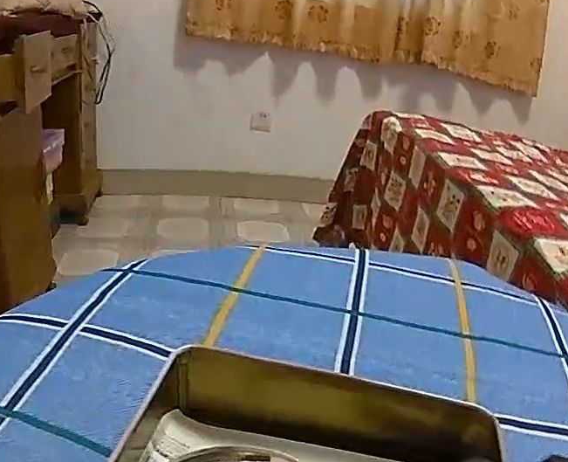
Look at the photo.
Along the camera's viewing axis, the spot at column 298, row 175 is 235.4 cm out.
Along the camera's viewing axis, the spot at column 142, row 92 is 211.7 cm out.
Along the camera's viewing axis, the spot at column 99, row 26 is 195.8 cm out.
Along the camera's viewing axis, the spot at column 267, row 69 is 214.6 cm out.
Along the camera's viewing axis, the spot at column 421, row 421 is 22.6 cm out.
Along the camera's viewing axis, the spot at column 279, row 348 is 30.7 cm out.
